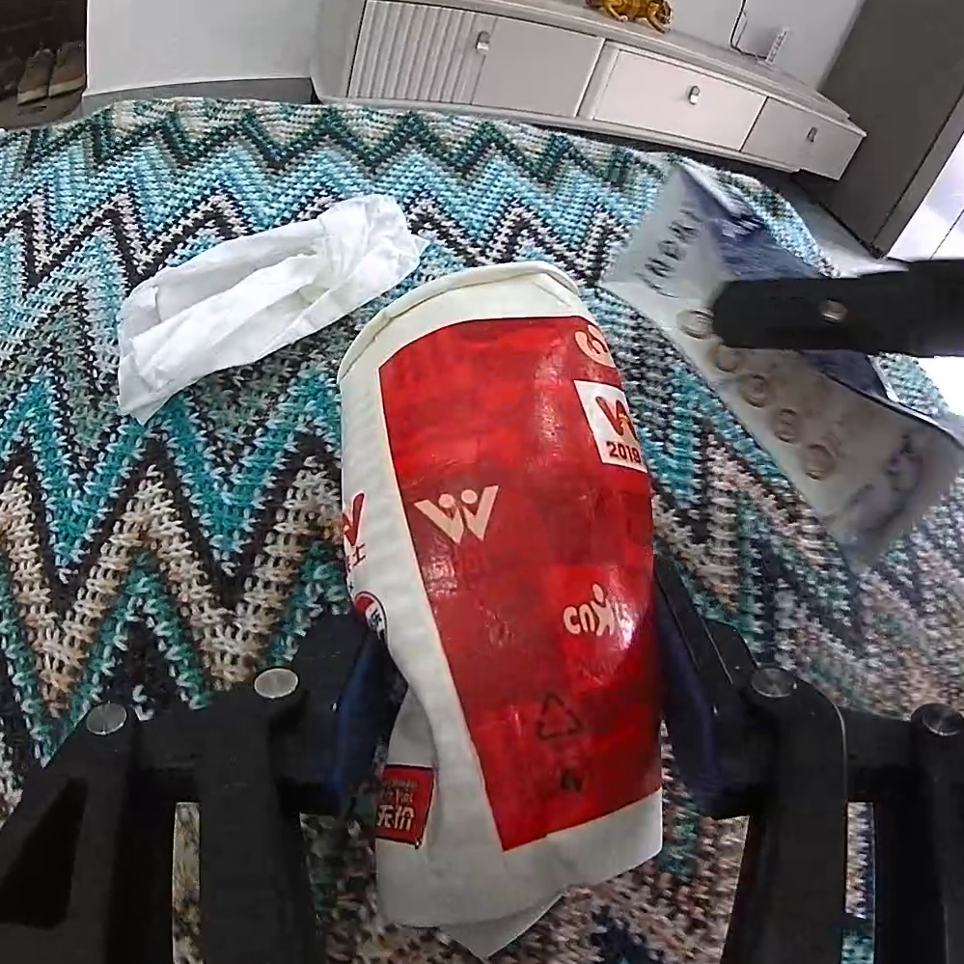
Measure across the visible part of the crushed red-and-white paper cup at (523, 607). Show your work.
Real size ≈ 4.8 cm
Edges: (367, 621), (654, 597)
Size in the image = √((654 - 367)² + (621 - 597)²) = 288 px
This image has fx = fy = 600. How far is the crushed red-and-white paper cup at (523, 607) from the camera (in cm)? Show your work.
Depth = focal length × real size / size in the image = 600 × 4.8 / 288 = 10.0 cm
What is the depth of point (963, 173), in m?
1.550
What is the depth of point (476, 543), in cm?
9.3
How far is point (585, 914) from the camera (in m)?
0.091
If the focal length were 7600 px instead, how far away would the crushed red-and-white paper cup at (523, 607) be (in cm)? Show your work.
Depth = focal length × real size / size in the image = 7600 × 4.8 / 288 = 126.7 cm
